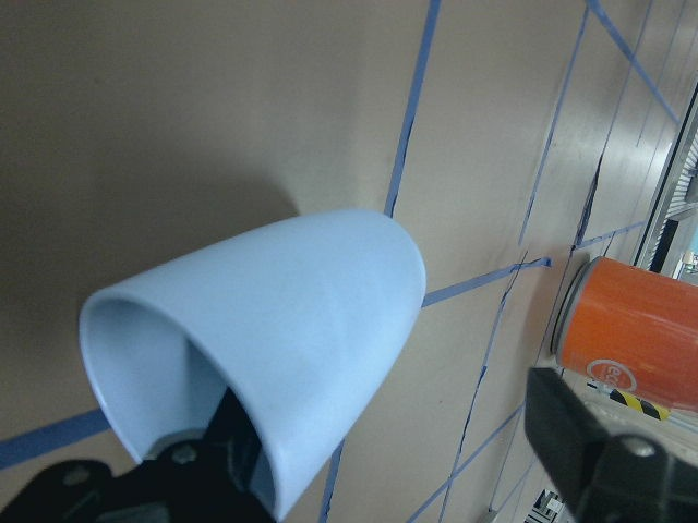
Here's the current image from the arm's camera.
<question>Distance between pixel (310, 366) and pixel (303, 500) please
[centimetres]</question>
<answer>20.9cm.</answer>
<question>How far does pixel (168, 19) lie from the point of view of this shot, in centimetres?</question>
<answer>14.4cm.</answer>
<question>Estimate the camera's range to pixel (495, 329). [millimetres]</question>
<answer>501mm.</answer>
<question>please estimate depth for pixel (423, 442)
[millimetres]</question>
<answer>437mm.</answer>
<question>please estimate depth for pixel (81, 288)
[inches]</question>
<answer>5.9in.</answer>
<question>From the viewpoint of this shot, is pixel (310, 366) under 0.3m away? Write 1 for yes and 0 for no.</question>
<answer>1</answer>
